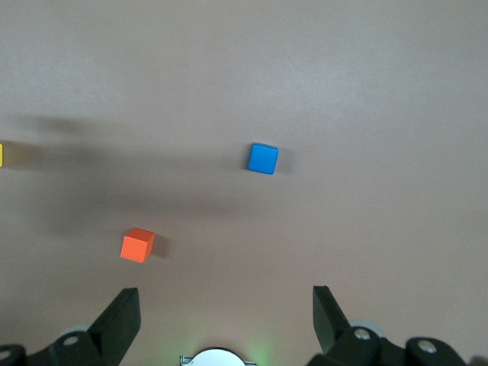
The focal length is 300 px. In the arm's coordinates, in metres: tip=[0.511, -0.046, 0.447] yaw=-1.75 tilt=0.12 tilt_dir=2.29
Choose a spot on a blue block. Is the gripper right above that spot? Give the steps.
Blue block: pixel (263, 159)
Where the gripper would land: (254, 171)
Gap right in the image ~ 0.017 m
Gap up in the image ~ 0.021 m
Image right, in the arm's axes = (cos(yaw), sin(yaw)) = (cos(-1.75), sin(-1.75)) = (-0.178, -0.984)
Image up, in the arm's axes = (-sin(yaw), cos(yaw)) = (0.984, -0.178)
Move = gap right * image right + gap up * image up = 0.017 * (-0.178, -0.984) + 0.021 * (0.984, -0.178) = (0.018, -0.020) m
Goal = tip + move = (0.511, -0.046) + (0.018, -0.020) = (0.529, -0.066) m
Distance to move = sqrt(0.018**2 + (-0.020)**2) = 0.027 m
Lined up (within 0.02 m)? 0.027 >= 0.02, so no
